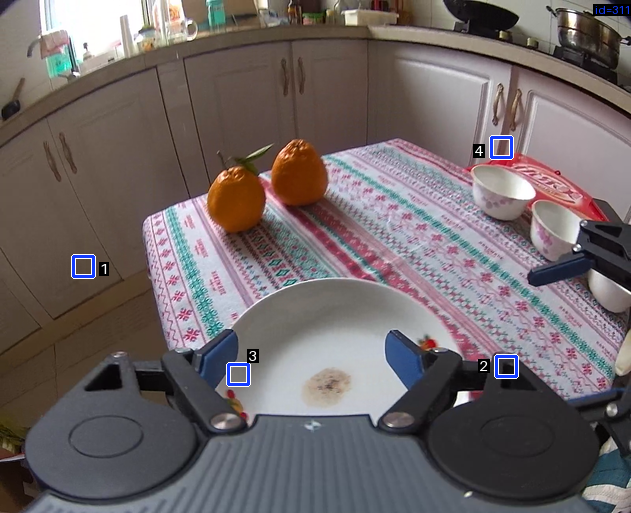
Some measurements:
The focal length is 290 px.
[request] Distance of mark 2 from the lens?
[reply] ~8.0 cm.
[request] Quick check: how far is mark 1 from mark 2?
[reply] ~115.9 cm.
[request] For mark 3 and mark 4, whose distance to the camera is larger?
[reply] Mark 4.
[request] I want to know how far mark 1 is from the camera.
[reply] ~82.0 cm.
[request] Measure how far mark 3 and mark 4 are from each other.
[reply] ~98.0 cm.
